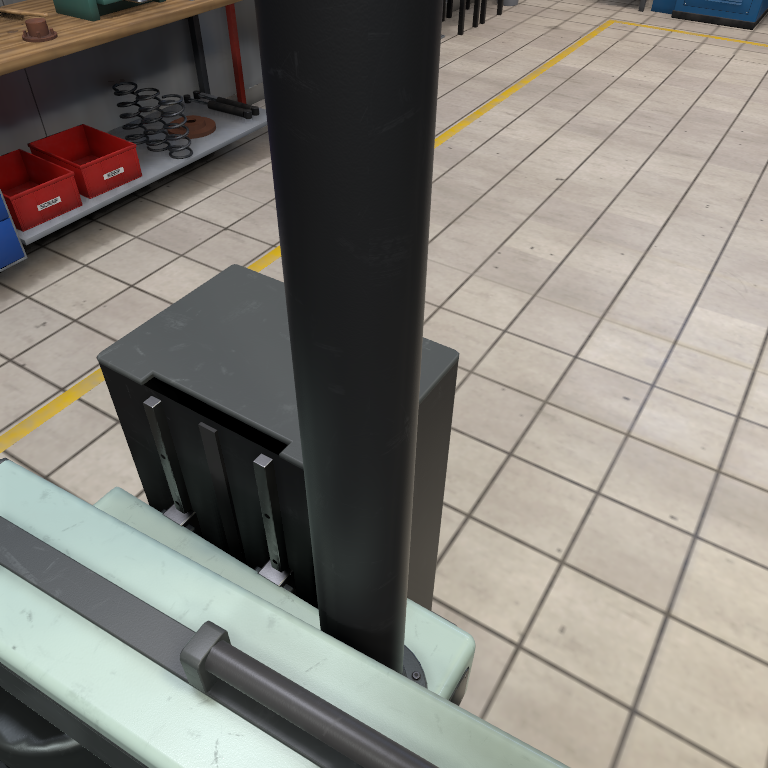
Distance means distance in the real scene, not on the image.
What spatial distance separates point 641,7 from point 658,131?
3001 millimetres

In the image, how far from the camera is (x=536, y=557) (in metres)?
1.998

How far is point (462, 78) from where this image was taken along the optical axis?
199.93 inches

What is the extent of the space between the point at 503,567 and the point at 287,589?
5.010 ft

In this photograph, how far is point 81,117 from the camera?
3615 mm

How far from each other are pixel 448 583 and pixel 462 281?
1.541 meters

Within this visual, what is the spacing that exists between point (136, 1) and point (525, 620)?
9.370 feet

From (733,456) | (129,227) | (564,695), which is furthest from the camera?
(129,227)

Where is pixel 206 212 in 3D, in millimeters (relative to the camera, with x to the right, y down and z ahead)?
(-916, -885, 3519)

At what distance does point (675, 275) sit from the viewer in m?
3.122

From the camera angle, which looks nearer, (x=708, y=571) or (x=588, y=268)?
(x=708, y=571)

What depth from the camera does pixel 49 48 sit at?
2617mm

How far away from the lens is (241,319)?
22.54 inches

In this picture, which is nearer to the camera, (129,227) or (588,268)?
(588,268)

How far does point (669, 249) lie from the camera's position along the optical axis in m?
3.291

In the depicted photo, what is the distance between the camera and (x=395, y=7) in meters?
0.170

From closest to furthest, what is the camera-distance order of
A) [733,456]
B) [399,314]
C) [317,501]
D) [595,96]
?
[399,314] → [317,501] → [733,456] → [595,96]

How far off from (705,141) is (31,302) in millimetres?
3936

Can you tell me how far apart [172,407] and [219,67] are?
14.336ft

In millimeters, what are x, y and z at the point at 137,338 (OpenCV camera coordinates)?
(-200, -37, 552)

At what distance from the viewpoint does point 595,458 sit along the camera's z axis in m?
2.287

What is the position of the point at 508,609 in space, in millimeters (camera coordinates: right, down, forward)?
(342, 619, 1873)

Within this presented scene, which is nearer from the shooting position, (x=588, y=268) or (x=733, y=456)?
(x=733, y=456)
